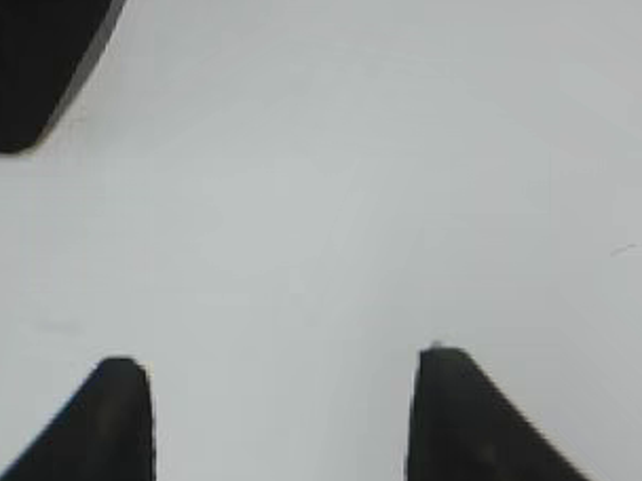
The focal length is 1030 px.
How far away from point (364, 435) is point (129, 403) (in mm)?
266

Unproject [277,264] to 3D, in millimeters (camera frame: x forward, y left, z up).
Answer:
(397, 17, -9)

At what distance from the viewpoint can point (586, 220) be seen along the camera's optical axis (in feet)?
1.330

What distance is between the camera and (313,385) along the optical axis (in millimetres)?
371

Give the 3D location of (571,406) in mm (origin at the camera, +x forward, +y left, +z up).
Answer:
(365, -87, -58)

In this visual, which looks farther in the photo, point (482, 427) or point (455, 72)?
point (455, 72)

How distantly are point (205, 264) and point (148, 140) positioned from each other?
67mm

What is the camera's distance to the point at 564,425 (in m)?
0.362

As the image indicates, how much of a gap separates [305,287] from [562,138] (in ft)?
0.412

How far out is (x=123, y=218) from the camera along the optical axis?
0.410 meters

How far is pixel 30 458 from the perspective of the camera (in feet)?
0.304

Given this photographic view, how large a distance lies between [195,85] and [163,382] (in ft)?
0.457

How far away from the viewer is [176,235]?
40.6 centimetres

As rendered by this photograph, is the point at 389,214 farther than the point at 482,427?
Yes

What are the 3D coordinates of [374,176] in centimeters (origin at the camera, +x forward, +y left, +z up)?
(41.8, -2.2, 2.6)

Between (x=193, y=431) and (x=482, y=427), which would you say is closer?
(x=482, y=427)

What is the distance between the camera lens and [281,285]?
393 millimetres

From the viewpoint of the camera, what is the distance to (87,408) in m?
0.102

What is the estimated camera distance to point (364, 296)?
1.278ft

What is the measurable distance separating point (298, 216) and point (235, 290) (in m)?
0.041

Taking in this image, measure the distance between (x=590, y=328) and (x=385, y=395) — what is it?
0.079 m
